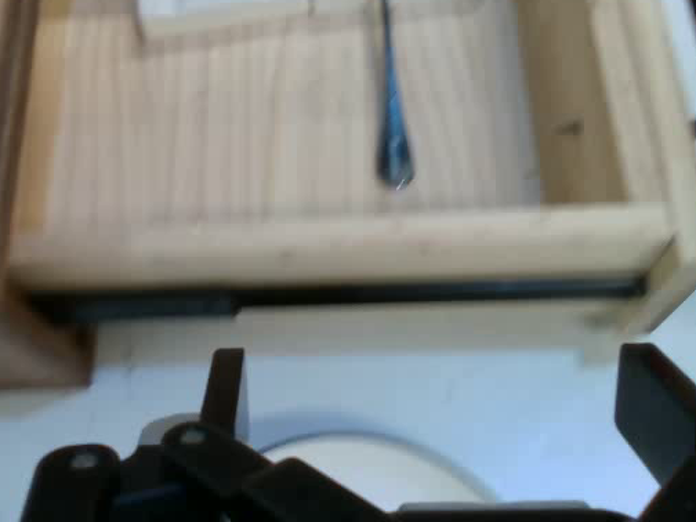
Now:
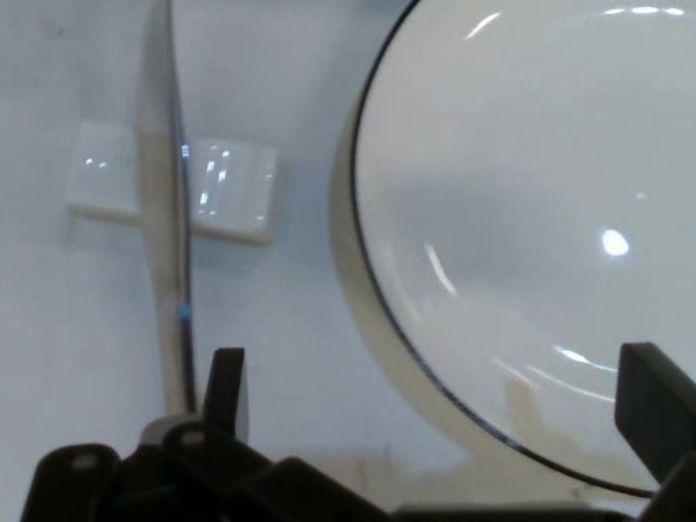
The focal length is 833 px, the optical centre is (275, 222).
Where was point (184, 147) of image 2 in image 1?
out of view
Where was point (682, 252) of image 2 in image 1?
out of view
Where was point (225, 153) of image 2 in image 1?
out of view
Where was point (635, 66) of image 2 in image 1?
out of view
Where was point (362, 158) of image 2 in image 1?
out of view
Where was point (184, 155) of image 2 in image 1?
out of view
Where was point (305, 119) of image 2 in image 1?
out of view
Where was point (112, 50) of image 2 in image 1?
out of view
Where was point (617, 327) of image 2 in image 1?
out of view
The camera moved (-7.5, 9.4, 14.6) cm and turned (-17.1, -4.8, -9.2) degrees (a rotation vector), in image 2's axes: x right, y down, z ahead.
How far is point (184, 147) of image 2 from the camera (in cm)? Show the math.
Match in image 1: out of view, so can't triangulate
Depth ≈ 29.1 cm
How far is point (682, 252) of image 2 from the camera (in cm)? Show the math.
Match in image 1: out of view, so can't triangulate
Depth ≈ 27.1 cm
